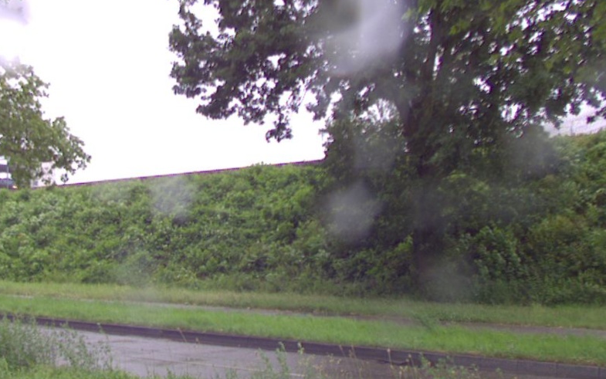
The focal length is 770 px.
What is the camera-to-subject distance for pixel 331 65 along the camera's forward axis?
20.2 metres

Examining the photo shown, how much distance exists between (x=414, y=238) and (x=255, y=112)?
7.52 m

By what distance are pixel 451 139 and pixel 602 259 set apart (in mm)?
7212

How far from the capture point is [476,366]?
11927 millimetres

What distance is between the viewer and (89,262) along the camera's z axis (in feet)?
117

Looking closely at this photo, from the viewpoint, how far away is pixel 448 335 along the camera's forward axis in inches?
600

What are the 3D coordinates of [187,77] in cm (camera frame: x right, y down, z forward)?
(-364, -345, 2432)

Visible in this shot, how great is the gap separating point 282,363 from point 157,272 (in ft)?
72.3

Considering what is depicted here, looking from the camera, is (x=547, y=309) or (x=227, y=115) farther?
(x=227, y=115)

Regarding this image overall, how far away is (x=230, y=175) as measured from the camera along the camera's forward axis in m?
38.8

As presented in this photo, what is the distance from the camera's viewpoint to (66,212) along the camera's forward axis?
133 feet

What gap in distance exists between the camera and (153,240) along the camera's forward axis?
3466 centimetres

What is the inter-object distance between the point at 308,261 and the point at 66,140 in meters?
10.3

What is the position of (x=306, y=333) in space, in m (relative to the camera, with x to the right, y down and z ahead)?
(0.04, 2.53, 14.15)

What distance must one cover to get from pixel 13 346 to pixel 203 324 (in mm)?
7380

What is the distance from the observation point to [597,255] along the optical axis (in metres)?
24.9

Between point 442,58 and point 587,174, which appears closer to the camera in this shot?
point 442,58

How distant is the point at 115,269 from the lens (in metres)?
33.2

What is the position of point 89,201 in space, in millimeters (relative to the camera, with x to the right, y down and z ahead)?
(-11756, 566, 41493)

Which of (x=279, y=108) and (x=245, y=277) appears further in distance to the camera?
(x=245, y=277)

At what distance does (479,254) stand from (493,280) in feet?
6.54

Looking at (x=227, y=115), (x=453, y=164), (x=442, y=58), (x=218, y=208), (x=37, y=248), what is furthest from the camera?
(x=37, y=248)

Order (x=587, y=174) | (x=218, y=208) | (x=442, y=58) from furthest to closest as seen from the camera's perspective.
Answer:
(x=218, y=208)
(x=587, y=174)
(x=442, y=58)
